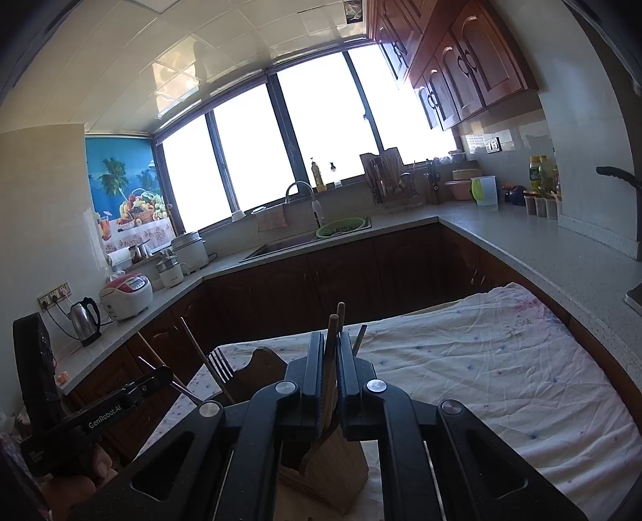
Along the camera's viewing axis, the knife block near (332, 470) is 154 mm out.
